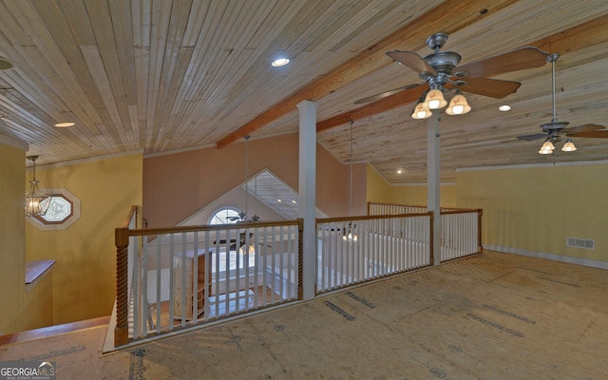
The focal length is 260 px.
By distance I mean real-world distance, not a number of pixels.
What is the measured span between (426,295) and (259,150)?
4961 mm

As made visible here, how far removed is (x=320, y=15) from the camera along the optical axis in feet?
5.15

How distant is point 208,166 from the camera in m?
6.28

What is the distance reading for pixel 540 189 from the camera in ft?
17.7

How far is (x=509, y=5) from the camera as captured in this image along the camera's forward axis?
1789mm

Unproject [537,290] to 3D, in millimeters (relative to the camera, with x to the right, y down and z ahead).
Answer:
(3258, 1400, 3598)

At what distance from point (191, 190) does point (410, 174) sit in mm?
6173

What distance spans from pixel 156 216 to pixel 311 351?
498 cm

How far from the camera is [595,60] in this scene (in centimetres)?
268

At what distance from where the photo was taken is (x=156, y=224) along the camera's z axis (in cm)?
576

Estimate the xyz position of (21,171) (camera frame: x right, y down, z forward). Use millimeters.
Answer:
(-3888, -255, 3543)

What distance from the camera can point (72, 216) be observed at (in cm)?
499

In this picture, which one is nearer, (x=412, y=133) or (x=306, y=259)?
(x=306, y=259)

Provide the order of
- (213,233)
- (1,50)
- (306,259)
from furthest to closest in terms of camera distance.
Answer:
1. (213,233)
2. (306,259)
3. (1,50)

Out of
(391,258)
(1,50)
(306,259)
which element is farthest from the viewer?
(391,258)

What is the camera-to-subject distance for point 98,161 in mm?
5082

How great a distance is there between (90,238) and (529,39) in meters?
7.26

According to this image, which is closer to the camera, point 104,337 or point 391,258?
point 104,337

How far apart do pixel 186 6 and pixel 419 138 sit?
5.44 meters

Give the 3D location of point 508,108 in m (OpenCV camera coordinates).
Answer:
(3.09, -1.23, 3.89)

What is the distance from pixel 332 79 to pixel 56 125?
2.94 m

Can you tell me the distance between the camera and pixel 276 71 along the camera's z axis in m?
2.39

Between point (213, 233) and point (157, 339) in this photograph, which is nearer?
point (157, 339)
